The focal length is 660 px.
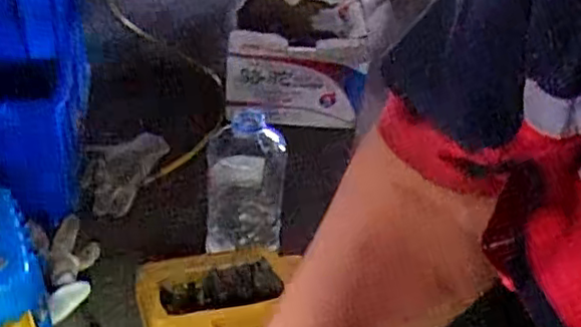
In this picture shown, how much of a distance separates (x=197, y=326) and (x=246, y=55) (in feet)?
1.749

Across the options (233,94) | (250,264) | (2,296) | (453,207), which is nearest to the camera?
(453,207)

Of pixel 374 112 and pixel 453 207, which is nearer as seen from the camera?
pixel 453 207

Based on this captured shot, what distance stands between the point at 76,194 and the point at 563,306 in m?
0.862

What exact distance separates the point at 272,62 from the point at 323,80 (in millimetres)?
98

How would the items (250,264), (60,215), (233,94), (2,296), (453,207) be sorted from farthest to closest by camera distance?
(233,94) > (60,215) > (250,264) > (2,296) > (453,207)

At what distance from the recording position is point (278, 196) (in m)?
0.934

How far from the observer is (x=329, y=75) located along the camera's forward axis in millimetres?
1182

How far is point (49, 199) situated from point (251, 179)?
1.064 ft

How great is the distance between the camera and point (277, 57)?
3.841 ft

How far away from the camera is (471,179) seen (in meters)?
0.334

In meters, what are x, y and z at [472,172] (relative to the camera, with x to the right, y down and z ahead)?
(0.090, 0.004, 0.334)

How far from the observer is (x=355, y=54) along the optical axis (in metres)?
1.152

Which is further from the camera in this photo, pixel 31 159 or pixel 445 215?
pixel 31 159

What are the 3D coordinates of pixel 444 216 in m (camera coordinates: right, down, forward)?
(0.078, 0.027, 0.339)

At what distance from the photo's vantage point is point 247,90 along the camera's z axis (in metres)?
1.166

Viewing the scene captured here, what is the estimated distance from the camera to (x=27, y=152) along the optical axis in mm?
930

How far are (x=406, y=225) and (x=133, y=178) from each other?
0.761m

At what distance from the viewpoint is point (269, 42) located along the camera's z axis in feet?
3.820

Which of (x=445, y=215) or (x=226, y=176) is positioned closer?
(x=445, y=215)

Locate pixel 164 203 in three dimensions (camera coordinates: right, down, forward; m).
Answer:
(-0.212, 0.067, 1.093)

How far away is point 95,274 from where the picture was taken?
921 millimetres

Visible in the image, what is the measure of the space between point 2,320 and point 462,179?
0.516m
